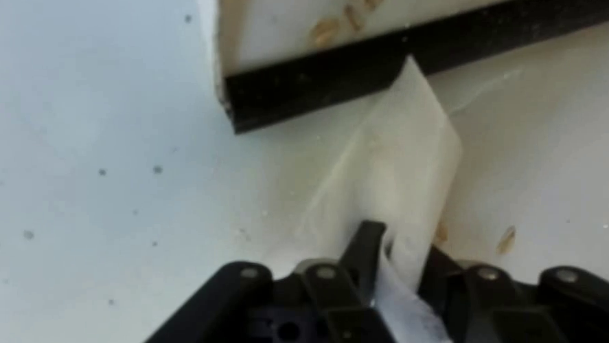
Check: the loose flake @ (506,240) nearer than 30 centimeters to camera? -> Yes
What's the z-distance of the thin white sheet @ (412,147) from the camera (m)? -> 0.157
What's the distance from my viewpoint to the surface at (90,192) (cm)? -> 13.3
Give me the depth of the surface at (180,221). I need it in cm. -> 14.4
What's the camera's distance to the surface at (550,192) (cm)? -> 19.7
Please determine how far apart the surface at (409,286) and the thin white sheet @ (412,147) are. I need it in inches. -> 1.7
